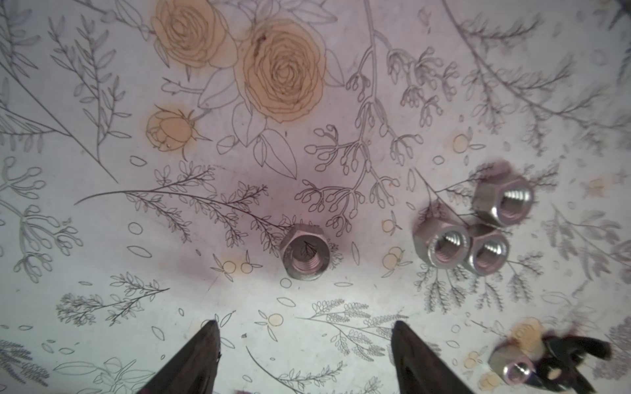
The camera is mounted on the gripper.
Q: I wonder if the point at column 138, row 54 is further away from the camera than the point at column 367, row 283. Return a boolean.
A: False
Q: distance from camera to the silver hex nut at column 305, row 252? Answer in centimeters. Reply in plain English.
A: The depth of the silver hex nut at column 305, row 252 is 11.0 cm.
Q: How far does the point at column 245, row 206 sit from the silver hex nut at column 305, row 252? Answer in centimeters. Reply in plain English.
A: The Euclidean distance from the silver hex nut at column 305, row 252 to the point at column 245, row 206 measures 3.7 cm.
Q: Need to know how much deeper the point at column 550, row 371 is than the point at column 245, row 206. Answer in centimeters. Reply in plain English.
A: The extra depth of the point at column 550, row 371 over the point at column 245, row 206 is 4.1 cm.
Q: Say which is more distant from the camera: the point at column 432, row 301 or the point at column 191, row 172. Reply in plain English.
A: Ranking the point at column 432, row 301 and the point at column 191, row 172 by depth, the farther comes out as the point at column 432, row 301.
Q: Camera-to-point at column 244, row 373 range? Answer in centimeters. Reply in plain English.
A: The depth of the point at column 244, row 373 is 13.4 cm.
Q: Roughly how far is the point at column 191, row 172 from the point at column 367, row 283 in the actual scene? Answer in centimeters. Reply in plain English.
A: Measured in 3D, the distance from the point at column 191, row 172 to the point at column 367, row 283 is 11.0 cm.
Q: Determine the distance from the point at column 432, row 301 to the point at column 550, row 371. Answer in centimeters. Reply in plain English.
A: Between the point at column 432, row 301 and the point at column 550, row 371, the distance is 10.5 cm.
